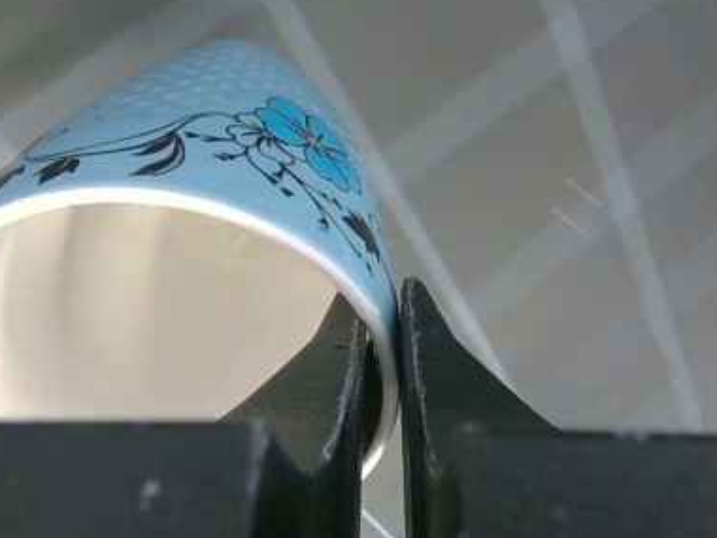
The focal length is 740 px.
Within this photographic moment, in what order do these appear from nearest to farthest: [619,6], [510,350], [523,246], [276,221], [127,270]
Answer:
[276,221], [127,270], [619,6], [523,246], [510,350]

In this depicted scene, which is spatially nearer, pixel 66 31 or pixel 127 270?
pixel 127 270

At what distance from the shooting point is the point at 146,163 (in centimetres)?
10.9

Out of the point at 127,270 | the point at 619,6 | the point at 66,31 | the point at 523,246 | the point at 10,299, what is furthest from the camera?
the point at 523,246

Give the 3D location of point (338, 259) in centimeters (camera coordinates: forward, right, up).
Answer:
(11.3, -0.3, 0.2)

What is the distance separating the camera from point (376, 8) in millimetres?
285

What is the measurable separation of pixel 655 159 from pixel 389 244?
166mm

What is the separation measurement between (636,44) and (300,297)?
0.269 m

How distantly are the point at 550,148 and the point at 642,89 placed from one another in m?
0.061

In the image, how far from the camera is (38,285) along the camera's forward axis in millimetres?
154

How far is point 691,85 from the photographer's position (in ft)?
1.254

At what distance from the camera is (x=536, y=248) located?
392 mm

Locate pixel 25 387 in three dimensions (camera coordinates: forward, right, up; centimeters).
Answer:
(14.7, -6.3, -2.2)

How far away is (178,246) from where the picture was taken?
17.5 centimetres

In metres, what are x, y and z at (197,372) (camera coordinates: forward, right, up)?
(0.166, -0.035, -0.022)

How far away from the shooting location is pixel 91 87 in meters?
0.256

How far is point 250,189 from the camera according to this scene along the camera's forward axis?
0.363ft

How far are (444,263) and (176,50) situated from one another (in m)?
0.169

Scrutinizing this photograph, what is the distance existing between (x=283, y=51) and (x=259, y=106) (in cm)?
14.8

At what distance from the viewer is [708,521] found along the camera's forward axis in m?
0.033

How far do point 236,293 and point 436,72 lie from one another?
17.8cm

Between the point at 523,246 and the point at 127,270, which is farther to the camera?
the point at 523,246

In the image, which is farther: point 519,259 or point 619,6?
point 519,259
